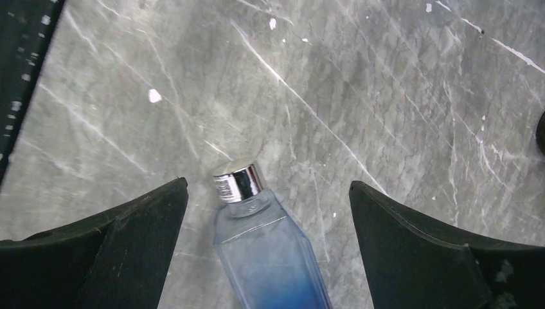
> If the silver cap near (239, 180) were slid to the bottle near (261, 244), which way would it move in the image, down or up?
Down.
> which way do i move the gripper sideways to get away from the silver cap near (239, 180)?
Right.
